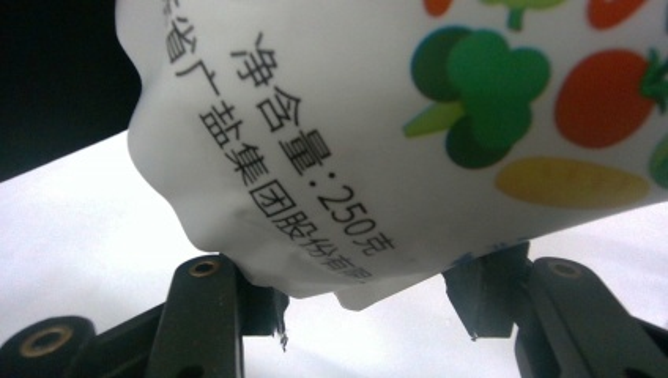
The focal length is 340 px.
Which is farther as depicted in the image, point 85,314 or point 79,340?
point 85,314

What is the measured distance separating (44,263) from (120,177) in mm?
104

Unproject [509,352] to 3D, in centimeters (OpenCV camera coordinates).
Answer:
(7.5, 7.0, 14.6)

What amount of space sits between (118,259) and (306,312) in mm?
130

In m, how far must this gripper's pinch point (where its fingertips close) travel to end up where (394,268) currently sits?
0.048

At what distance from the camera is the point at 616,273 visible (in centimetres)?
17.4

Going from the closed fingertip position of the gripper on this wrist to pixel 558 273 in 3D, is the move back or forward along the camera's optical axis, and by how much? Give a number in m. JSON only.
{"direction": "back", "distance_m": 0.045}

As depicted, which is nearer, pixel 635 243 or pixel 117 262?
pixel 635 243

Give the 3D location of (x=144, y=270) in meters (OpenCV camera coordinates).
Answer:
(-0.114, 0.049, 0.204)

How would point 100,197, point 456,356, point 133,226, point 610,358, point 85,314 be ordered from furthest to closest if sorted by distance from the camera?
1. point 100,197
2. point 133,226
3. point 85,314
4. point 456,356
5. point 610,358

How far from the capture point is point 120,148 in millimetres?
352

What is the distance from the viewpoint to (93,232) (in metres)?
0.239

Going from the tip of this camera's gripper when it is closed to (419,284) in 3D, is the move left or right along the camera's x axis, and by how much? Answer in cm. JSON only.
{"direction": "right", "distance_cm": 3.6}

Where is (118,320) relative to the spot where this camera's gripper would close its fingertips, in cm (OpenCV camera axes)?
(-12.0, 6.2, 6.3)

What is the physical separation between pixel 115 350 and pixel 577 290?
0.084m

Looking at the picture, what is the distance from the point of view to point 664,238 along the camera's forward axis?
0.190m

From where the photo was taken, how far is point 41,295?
195 millimetres

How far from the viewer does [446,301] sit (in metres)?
0.169

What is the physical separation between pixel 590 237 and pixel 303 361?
0.573ft

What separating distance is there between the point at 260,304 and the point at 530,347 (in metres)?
0.057

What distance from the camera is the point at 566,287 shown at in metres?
0.064

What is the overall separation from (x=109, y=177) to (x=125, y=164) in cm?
2.3

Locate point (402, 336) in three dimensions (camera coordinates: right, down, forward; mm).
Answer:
(32, 68, 156)

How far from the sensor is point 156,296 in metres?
0.187

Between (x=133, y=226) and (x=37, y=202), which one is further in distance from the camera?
(x=37, y=202)

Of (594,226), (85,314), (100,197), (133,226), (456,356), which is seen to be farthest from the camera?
(100,197)

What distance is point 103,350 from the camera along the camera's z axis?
58 mm
